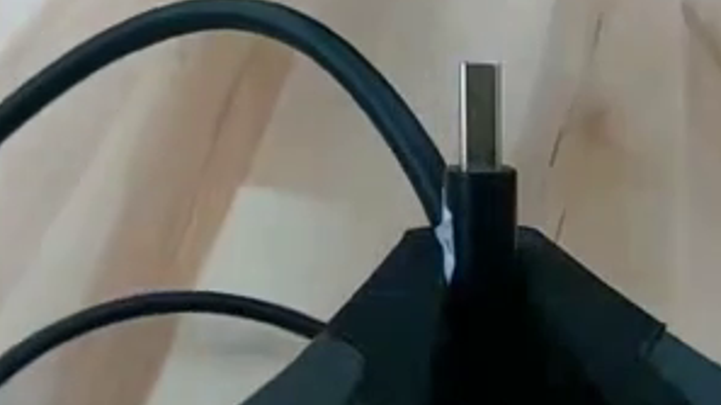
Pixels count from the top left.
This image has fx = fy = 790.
camera to the USB plug at <481, 156> distance pls
Answer:
Looks like 95 mm.
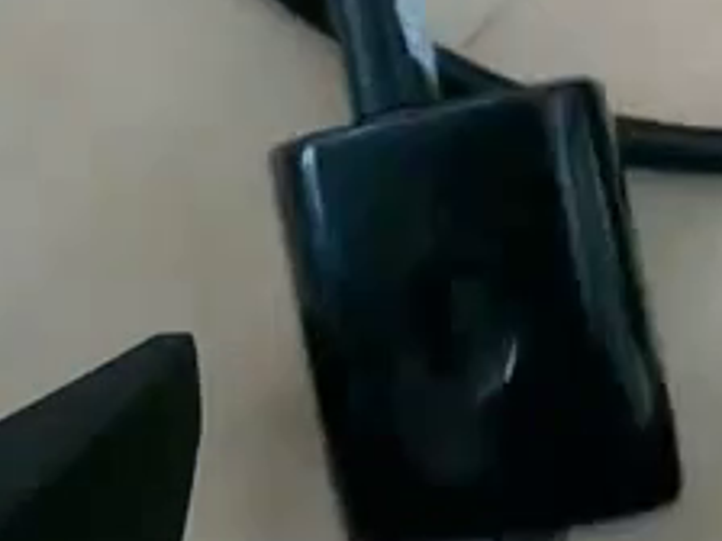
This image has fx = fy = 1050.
camera to the black power adapter at <472, 301> distance pls
Answer:
Looks like 93 mm.
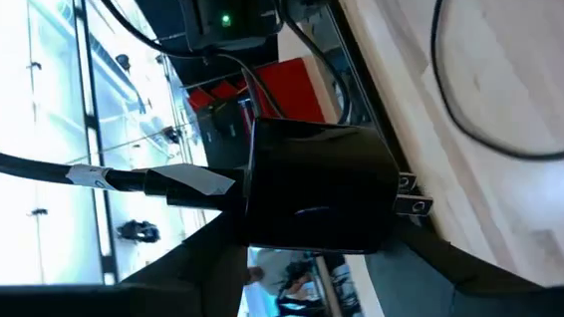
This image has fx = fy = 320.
camera to point <90, 12> distance pls
Answer:
Looks like 4095 mm.
